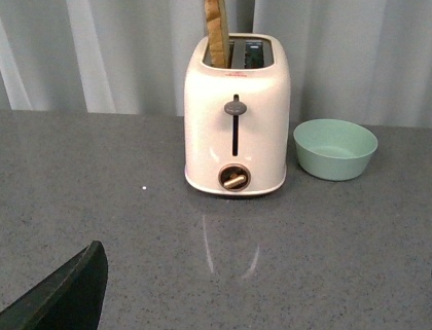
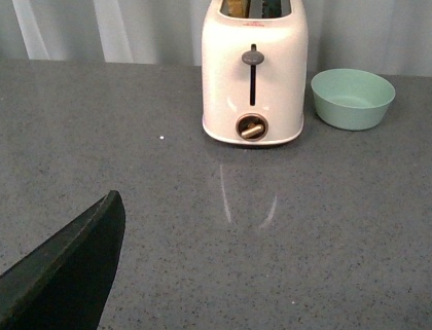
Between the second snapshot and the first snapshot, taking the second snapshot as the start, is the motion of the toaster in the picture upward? no
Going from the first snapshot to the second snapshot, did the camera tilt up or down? down
